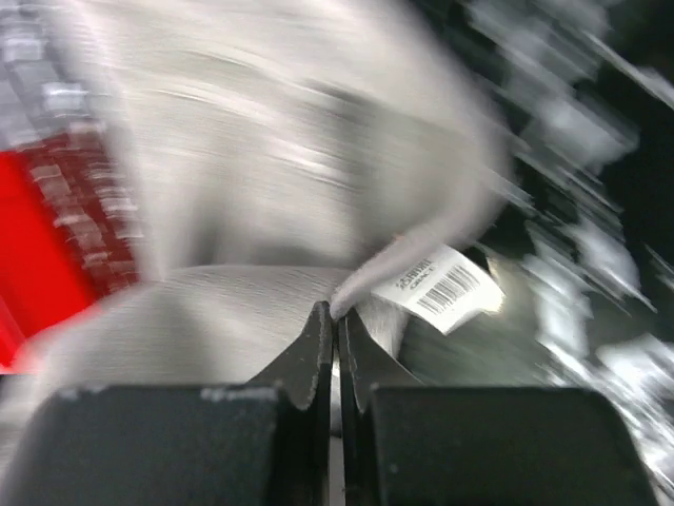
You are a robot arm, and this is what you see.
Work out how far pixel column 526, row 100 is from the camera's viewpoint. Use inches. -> 4.5 inches.
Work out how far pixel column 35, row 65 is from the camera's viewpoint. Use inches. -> 10.9 inches.
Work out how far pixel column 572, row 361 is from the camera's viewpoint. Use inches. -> 5.5 inches.
